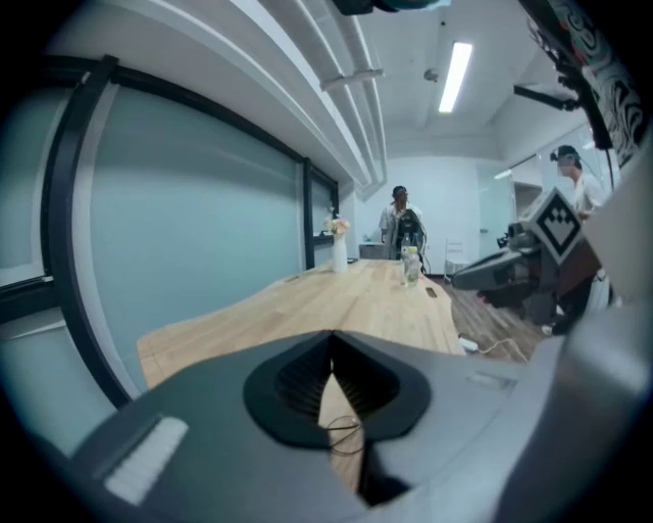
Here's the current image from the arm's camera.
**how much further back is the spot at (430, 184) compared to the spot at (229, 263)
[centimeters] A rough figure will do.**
195cm

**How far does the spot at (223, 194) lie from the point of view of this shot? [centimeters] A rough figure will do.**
80cm

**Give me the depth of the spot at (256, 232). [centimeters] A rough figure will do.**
107cm

